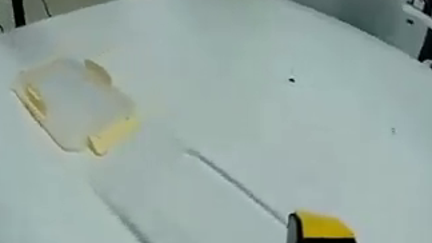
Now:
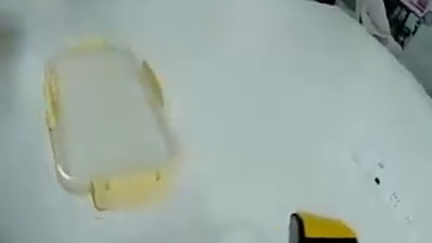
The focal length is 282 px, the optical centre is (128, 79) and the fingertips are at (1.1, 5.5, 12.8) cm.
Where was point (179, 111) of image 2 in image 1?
[124, 83]
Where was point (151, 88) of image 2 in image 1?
[98, 74]
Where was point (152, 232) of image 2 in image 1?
[141, 152]
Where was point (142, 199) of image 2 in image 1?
[123, 137]
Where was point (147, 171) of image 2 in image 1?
[119, 118]
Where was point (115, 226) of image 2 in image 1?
[111, 159]
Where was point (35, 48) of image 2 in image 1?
out of view
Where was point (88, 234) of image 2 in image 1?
[99, 170]
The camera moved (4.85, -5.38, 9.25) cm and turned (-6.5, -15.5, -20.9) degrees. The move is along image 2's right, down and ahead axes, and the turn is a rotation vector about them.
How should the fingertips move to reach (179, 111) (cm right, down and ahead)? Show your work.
In image 1: (124, 83)
Lens distortion: small
Corrected for the turn = (124, 83) rotated by (6.5, 15.5, 20.9) degrees = (205, 64)
Shift in y = 64 - 111 = -47 px
Pixels from centre = 64 - 79 = -15 px
Depth = (focal length × move down - pixels from centre × move ahead) / shift = (282 × (-5.38) - (-15) × 9.25) / (-47) = (-1517.16 - (-138.75)) / (-47) = -1378.41 / (-47) = 29.3 cm
Right of the camera = (x - centre x) × depth / focal length = (179 - 128) × 29.3 / 282 = 5.3 cm
Down from the camera = (y - centre y) × depth / focal length = (111 - 79) × 29.3 / 282 = 3.3 cm
From the fingertips = (right, down, depth) - fingertips = (5.3, 3.3, 29.3) - (1.1, 5.5, 12.8) = (4.2, -2.2, 16.5) cm
Is that point where the fingertips would close? no
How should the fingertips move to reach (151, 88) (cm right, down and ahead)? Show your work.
In image 1: (98, 74)
Lens distortion: small
Corrected for the turn = (98, 74) rotated by (6.5, 15.5, 20.9) degrees = (183, 46)
Shift in y = 46 - 88 = -42 px
Pixels from centre = 46 - 79 = -33 px
Depth = (focal length × move down - pixels from centre × move ahead) / shift = (282 × (-5.38) - (-33) × 9.25) / (-42) = (-1517.16 - (-305.25)) / (-42) = -1211.91 / (-42) = 28.9 cm
Right of the camera = (x - centre x) × depth / focal length = (151 - 128) × 28.9 / 282 = 2.4 cm
Down from the camera = (y - centre y) × depth / focal length = (88 - 79) × 28.9 / 282 = 0.9 cm
From the fingertips = (right, down, depth) - fingertips = (2.4, 0.9, 28.9) - (1.1, 5.5, 12.8) = (1.3, -4.6, 16.1) cm
Is that point where the fingertips would close? no
